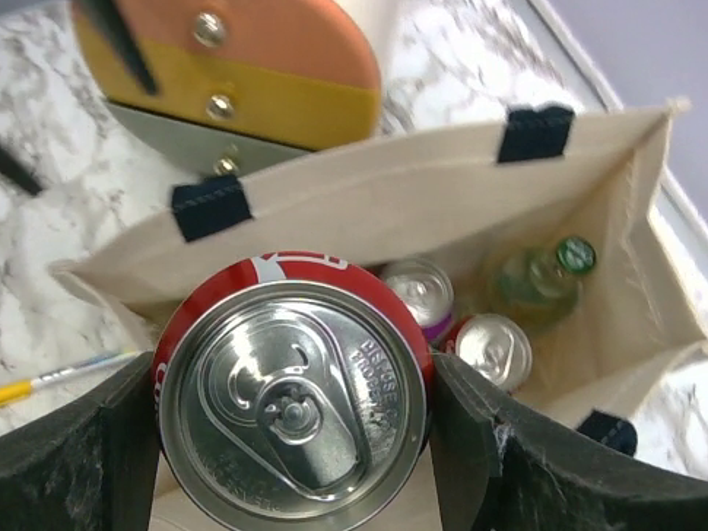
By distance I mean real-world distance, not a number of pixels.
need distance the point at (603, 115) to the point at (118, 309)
That's roughly 271 millimetres.

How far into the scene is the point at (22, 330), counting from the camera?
Depth: 481 millimetres.

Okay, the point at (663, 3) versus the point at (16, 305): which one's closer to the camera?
The point at (16, 305) is closer.

